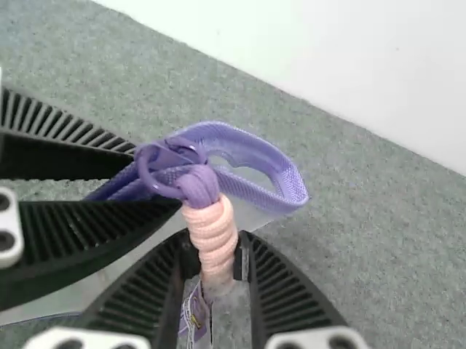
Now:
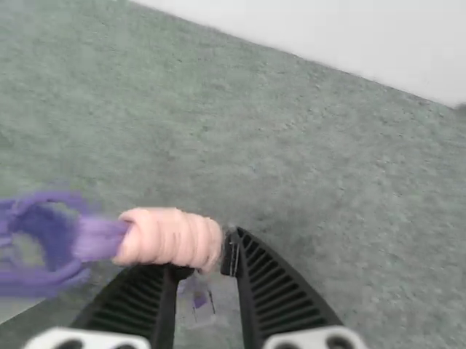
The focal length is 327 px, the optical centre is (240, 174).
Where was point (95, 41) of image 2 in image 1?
[234, 117]
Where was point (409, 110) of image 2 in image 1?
out of view
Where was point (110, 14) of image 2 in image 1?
[247, 101]
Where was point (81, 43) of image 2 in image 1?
[225, 116]
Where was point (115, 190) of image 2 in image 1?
hidden
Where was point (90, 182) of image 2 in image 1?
hidden
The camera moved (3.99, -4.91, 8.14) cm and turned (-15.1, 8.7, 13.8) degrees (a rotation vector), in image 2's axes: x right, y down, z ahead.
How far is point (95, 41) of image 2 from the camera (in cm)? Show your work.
In image 1: (234, 117)
Lens distortion: small
Without the rotation = (234, 117) rotated by (15.1, -8.7, -13.8) degrees = (155, 30)
Disparity in x = 155 - 95 = 60 px
Pixels from centre = 155 - 240 = -85 px
Depth = (focal length * move right - pixels from centre * move ahead) / disparity = (327 * 3.99 - (-85) * 8.14) / 60 = (1304.73 - (-691.9)) / 60 = 1996.63 / 60 = 33.3 cm
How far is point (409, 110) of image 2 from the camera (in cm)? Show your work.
In image 1: out of view, so can't triangulate
Estimated depth ~ 42.4 cm
